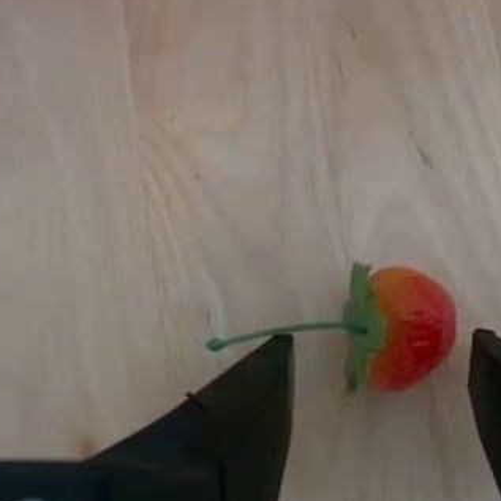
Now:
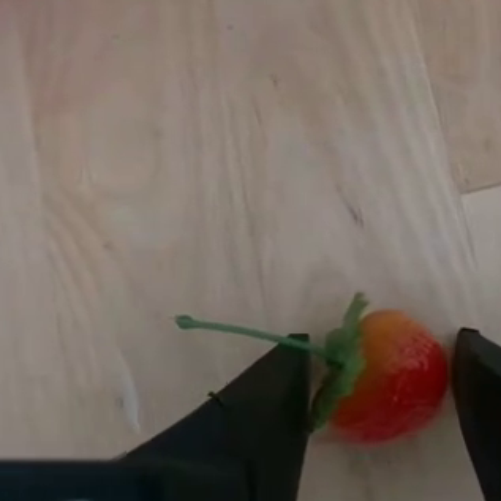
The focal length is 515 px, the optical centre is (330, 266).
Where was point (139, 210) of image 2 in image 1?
[228, 146]
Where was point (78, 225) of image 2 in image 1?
[171, 157]
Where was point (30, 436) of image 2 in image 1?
[122, 347]
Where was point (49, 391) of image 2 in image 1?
[140, 306]
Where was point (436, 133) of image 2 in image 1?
[500, 88]
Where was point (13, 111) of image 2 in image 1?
[114, 51]
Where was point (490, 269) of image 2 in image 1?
out of view
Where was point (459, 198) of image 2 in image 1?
out of view
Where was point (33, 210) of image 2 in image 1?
[130, 142]
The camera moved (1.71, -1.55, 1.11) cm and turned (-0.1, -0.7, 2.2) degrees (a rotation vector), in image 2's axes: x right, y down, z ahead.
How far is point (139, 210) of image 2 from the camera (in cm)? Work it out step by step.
Match in image 1: (228, 146)
Lens distortion: small
Corrected for the turn = (228, 146) rotated by (0.1, 0.7, -2.2) degrees = (230, 149)
Shift in x = 230 − 139 = 91 px
Pixels from centre = 230 − 330 = -100 px
Depth = (focal length × move right − pixels from centre × move ahead) ÷ shift = (515 × 1.71 − (-100) × 1.11) ÷ 91 = (880.65 − (-111)) ÷ 91 = 991.65 ÷ 91 = 10.9 cm
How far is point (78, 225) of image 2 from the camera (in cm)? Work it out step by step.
Match in image 1: (171, 157)
Lens distortion: small
Corrected for the turn = (171, 157) rotated by (0.1, 0.7, -2.2) degrees = (174, 163)
Shift in x = 174 − 78 = 96 px
Pixels from centre = 174 − 330 = -156 px
Depth = (focal length × move right − pixels from centre × move ahead) ÷ shift = (515 × 1.71 − (-156) × 1.11) ÷ 96 = (880.65 − (-173.16)) ÷ 96 = 1053.81 ÷ 96 = 11.0 cm
